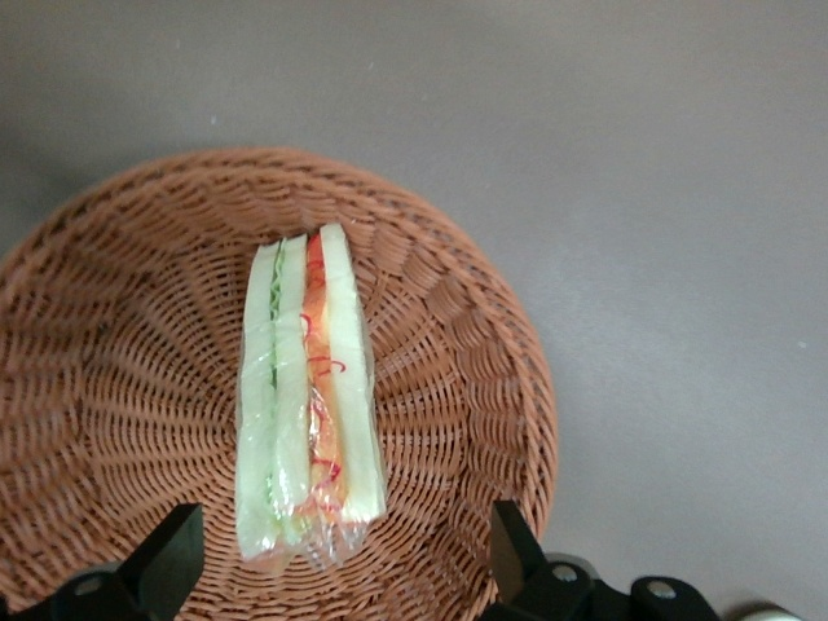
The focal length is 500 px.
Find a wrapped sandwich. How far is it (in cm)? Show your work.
Pixel: (307, 403)
Opposite edges: (239, 402), (373, 391)
Apparent span = √((373 − 239)² + (402 − 391)²) = 134 px
Physical span ≈ 5.8 cm
Distance from the camera = focal length × physical span ÷ apparent span = 500 × 5.8 ÷ 134 = 21.6 cm
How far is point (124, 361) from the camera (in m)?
0.262
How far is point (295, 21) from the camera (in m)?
0.273
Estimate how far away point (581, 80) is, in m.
0.286
